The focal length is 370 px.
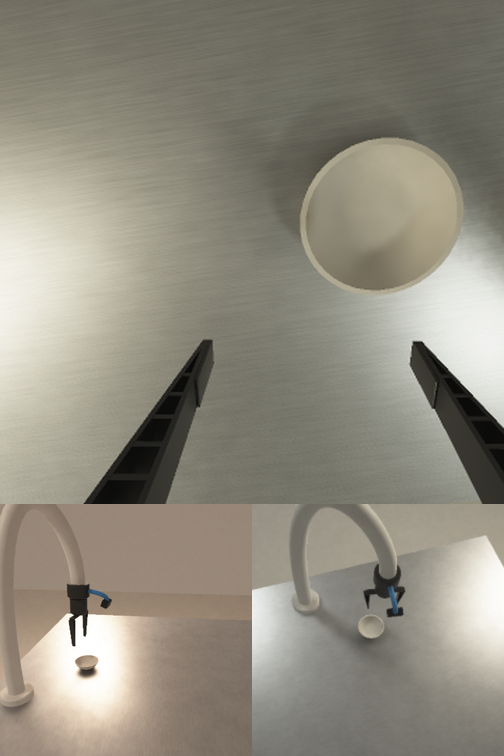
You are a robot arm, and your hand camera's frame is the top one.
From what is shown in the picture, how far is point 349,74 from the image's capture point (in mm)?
184

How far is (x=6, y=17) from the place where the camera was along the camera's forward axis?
0.19 metres

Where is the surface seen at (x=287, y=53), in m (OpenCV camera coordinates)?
(0.019, -0.097, 0.183)

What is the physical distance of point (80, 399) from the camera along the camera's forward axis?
273 millimetres

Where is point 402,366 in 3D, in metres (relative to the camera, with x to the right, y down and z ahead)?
(0.103, 0.077, 0.244)

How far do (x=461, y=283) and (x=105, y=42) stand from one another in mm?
235

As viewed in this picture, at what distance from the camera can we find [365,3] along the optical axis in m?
0.17

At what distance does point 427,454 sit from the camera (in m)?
0.27

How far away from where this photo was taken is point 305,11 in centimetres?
17.6

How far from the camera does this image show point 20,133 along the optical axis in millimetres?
209

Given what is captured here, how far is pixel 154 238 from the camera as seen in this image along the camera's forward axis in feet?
0.74

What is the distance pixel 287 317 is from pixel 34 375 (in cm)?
17.6

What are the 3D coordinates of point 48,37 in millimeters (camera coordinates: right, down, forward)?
(-96, -103, 191)

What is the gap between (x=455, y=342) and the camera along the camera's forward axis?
23.4 centimetres
